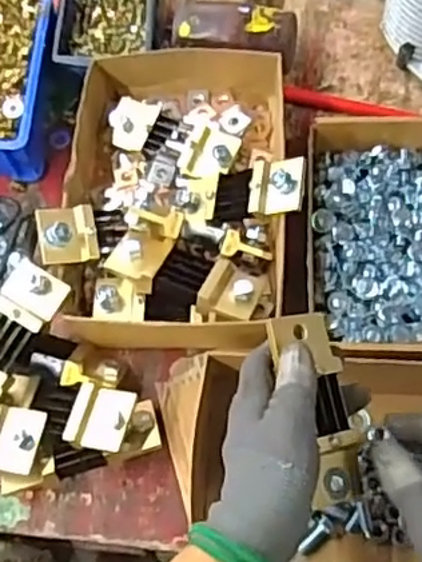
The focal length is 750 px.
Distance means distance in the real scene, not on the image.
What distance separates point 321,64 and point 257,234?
0.22 meters

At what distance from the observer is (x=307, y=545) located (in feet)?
1.83

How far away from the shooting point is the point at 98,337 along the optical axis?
24.39 inches

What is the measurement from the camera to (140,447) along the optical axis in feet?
1.94

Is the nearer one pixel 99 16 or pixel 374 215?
pixel 374 215

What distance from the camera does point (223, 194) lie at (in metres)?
0.66

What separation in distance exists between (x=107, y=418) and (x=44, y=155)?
28.3 cm

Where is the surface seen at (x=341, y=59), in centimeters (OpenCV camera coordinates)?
(13.3, -22.6, 74.8)

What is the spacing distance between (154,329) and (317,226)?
164mm

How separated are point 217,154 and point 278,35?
0.13 m

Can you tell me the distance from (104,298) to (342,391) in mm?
220

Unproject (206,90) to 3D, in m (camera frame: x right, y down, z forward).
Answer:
(-0.003, -0.184, 0.716)

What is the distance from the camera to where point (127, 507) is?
0.60 m

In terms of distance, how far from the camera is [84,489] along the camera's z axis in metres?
0.61

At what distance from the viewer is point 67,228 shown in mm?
606

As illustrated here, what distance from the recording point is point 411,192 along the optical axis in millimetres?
665

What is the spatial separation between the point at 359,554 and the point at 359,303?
198 millimetres

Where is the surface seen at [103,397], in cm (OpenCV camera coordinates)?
(-8.2, 8.9, 58.5)

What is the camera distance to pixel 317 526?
1.826ft
